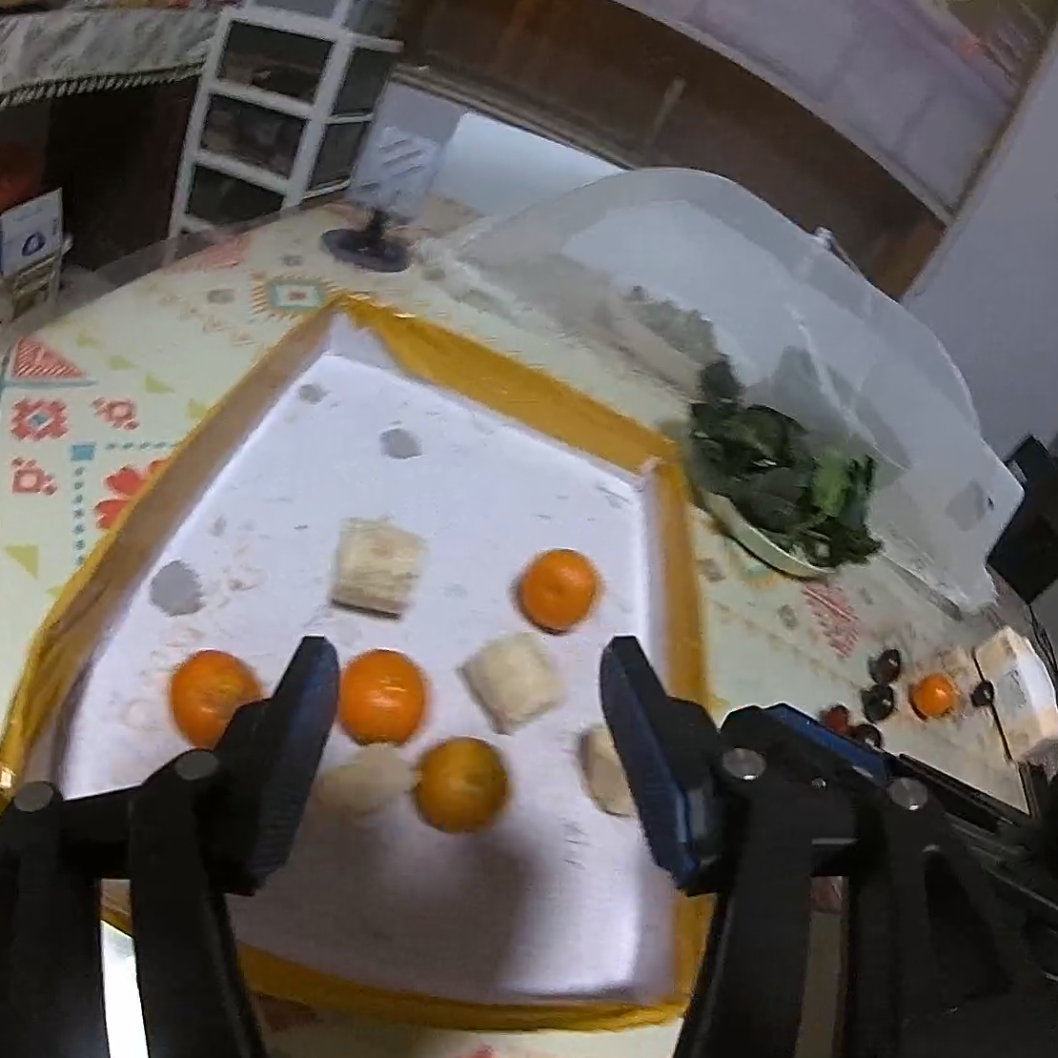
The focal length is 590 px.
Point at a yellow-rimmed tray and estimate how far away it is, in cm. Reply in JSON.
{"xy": [489, 927], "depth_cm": 16.0}
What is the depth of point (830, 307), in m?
0.504
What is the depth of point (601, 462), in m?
0.366
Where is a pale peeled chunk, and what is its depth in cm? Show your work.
Location: (516, 682)
Edge pixels: (491, 642), (536, 716)
Apparent size = √((536 − 491)² + (716 − 642)²) = 87 px
Actual size ≈ 3.2 cm
Distance from the camera = focal length × actual size ÷ apparent size = 590 × 3.2 ÷ 87 = 21.7 cm
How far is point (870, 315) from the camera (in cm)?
47.6
